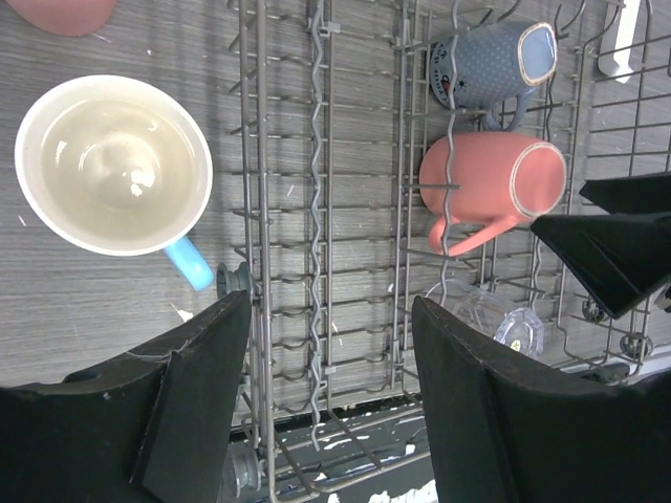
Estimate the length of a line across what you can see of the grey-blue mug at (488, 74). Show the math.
True span ≈ 10.0 cm
Endpoints: (428, 71), (549, 77)
Span in pixels = √((549 - 428)² + (77 - 71)²) = 121 px
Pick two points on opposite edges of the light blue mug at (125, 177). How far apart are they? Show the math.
True span ≈ 8.1 cm
Endpoints: (98, 253), (157, 89)
Span in pixels = √((157 - 98)² + (253 - 89)²) = 174 px
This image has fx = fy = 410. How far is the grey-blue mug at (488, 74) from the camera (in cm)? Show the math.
Distance from the camera = focal length × true span / span in pixels = 410 × 10.0 / 121 = 33.9 cm
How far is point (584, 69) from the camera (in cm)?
47.7
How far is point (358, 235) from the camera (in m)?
0.372
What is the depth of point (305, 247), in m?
0.349
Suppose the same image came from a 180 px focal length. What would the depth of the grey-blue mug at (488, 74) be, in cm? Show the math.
Distance from the camera = focal length × true span / span in pixels = 180 × 10.0 / 121 = 14.9 cm
